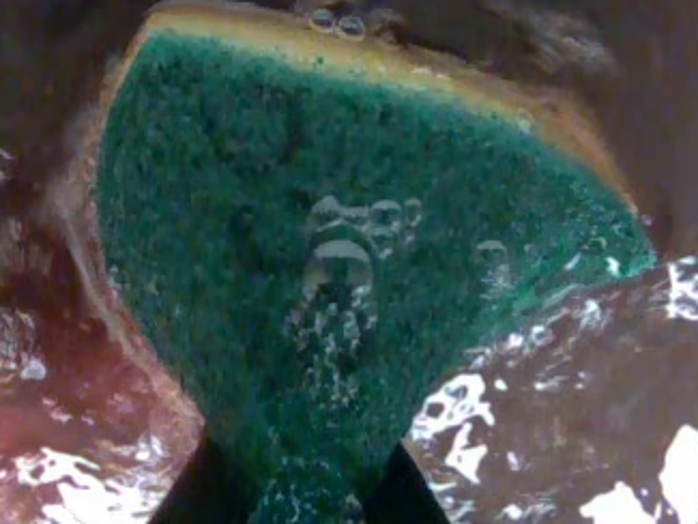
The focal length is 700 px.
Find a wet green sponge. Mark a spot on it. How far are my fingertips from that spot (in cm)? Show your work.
Where the fingertips would meet: pixel (290, 438), depth ≈ 9.5 cm
Wet green sponge: pixel (359, 200), depth ≈ 7.4 cm
Ahead = object depth − fingertip depth = 7.4 − 9.5 = -2.1 cm
Right of the fingertips ≈ 0.8 cm
Down from the fingertips ≈ -3.3 cm
Straight-line distance = √(ahead² + right² + down²) = √((-2.1)² + 0.8² + (-3.3)²) = 4.0 cm
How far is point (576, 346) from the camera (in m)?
0.09
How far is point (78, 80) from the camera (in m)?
0.08
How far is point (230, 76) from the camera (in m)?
0.07
